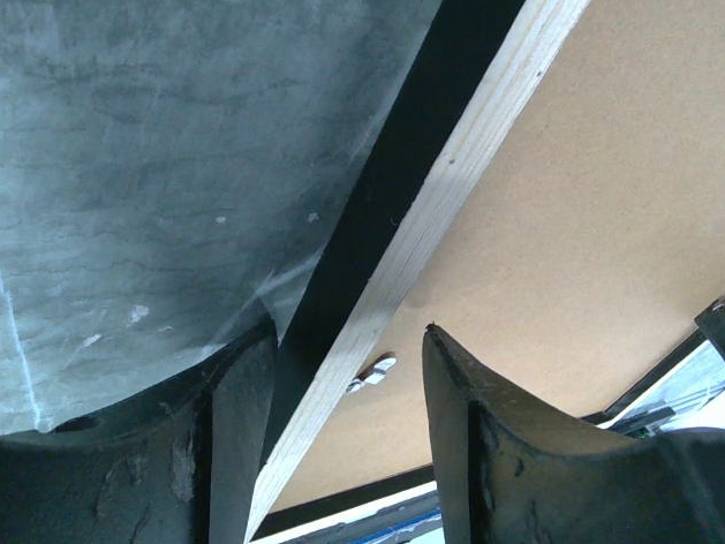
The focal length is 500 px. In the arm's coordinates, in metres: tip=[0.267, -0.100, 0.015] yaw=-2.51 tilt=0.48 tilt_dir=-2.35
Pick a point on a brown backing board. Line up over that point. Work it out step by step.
Brown backing board: pixel (674, 163)
Where the gripper would land: (346, 331)
Error right in the image ≈ 0.128 m
Error up in the image ≈ 0.022 m
Image right, in the arm's axes = (cos(yaw), sin(yaw)) = (cos(-2.51), sin(-2.51)) = (-0.807, -0.590)
Image up, in the arm's axes = (-sin(yaw), cos(yaw)) = (0.590, -0.807)
Move = error right × image right + error up × image up = 0.128 × (-0.807, -0.590) + 0.022 × (0.590, -0.807) = (-0.090, -0.093) m
New position = tip + move = (0.267, -0.100) + (-0.090, -0.093) = (0.177, -0.193) m
Distance to move = √((-0.090)² + (-0.093)²) = 0.129 m
Lined up before the move (within 0.02 m)? 0.129 ≥ 0.02, so no
